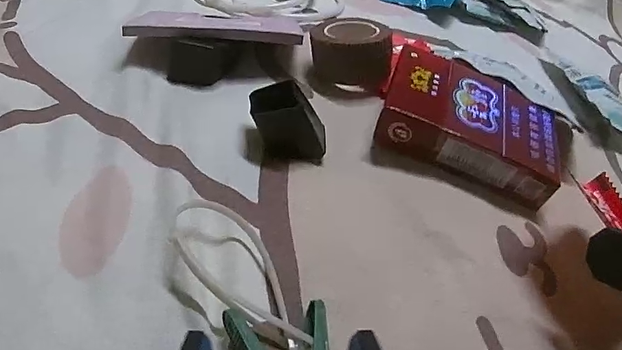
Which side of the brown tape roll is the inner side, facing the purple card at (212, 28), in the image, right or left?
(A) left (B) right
A

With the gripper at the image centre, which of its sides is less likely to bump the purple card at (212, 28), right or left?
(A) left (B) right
B

